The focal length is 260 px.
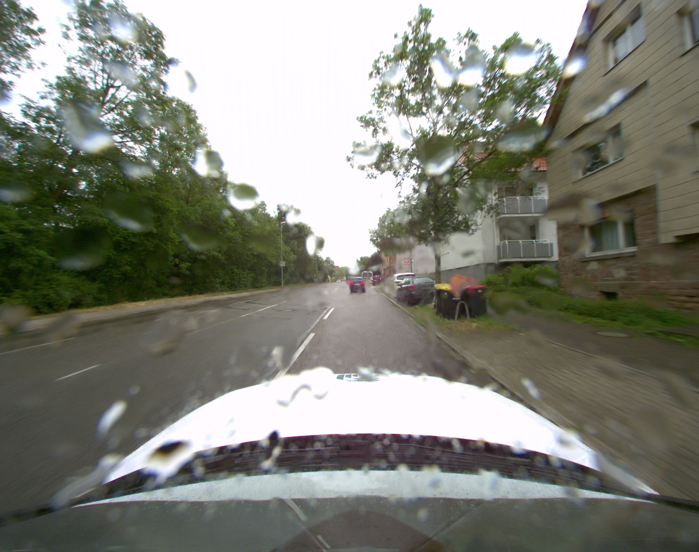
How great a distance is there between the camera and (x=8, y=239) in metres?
10.9

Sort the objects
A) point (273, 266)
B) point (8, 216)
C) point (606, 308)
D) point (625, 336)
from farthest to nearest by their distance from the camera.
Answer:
1. point (273, 266)
2. point (8, 216)
3. point (606, 308)
4. point (625, 336)

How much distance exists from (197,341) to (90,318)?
8.73 metres

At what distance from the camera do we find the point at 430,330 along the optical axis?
7.15m

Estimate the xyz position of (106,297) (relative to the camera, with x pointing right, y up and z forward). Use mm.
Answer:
(-16619, -1523, 17532)

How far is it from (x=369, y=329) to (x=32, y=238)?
53.6 feet

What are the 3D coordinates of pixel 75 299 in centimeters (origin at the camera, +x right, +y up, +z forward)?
(-1529, -136, 1432)

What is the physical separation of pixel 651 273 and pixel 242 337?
11.0 metres

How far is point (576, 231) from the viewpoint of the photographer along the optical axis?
9516 millimetres

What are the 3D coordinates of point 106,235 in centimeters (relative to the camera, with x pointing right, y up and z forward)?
(-1498, 229, 1581)

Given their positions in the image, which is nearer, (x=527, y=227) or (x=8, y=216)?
(x=8, y=216)

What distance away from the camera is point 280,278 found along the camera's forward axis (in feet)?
158

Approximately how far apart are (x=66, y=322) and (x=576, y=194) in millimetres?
19255

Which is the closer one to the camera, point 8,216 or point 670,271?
point 670,271

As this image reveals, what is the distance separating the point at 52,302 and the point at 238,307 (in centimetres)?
882

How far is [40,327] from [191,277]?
18180mm

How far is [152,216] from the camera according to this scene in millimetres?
16571

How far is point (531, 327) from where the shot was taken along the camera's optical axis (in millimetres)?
6630

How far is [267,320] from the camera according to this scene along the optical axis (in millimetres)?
8710

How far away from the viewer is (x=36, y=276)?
12.0 m

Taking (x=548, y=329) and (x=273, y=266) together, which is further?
(x=273, y=266)

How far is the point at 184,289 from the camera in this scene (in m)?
26.1

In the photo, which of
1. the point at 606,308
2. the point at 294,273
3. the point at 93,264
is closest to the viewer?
the point at 606,308
